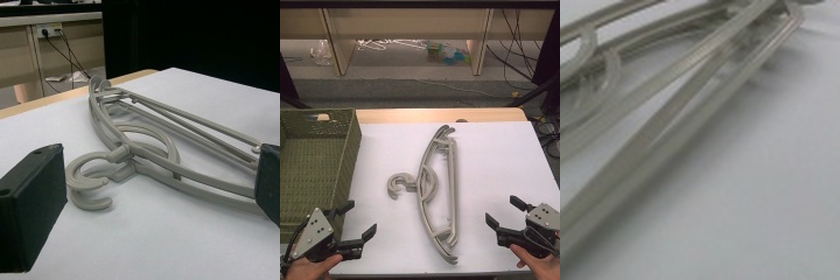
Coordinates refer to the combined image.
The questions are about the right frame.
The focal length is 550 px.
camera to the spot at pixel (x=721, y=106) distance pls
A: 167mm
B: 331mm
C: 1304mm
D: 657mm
B
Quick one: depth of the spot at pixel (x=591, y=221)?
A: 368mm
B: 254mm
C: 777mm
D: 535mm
B
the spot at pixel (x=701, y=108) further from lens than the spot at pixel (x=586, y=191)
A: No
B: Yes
B
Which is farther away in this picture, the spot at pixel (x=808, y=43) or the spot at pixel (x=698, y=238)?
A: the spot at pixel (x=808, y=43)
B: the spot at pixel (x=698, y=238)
A
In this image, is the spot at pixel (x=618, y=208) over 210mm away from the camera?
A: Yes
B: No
A
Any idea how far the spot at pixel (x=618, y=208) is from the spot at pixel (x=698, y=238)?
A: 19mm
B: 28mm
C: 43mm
C
